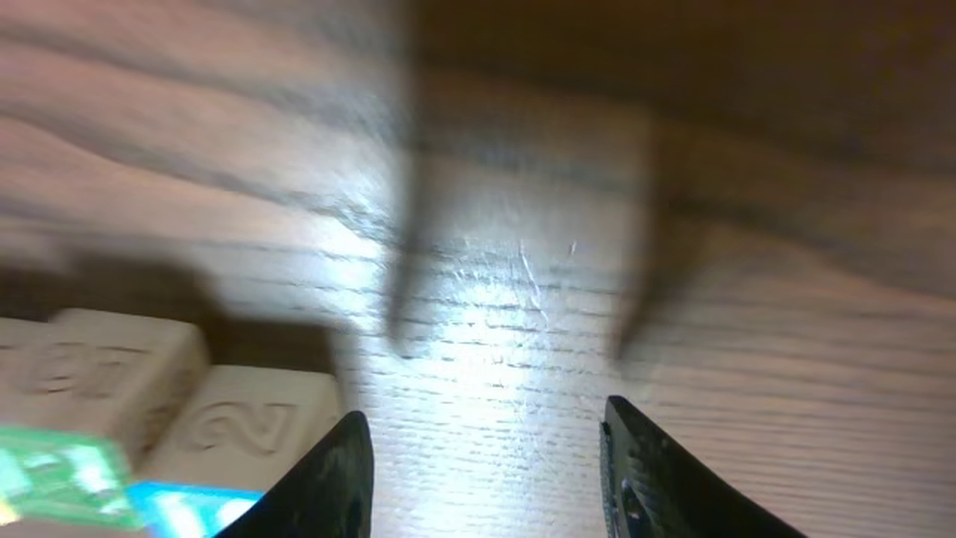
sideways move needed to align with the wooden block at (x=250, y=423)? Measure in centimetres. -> 4.5 centimetres to the left
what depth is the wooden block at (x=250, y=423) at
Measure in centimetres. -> approx. 9.8 centimetres
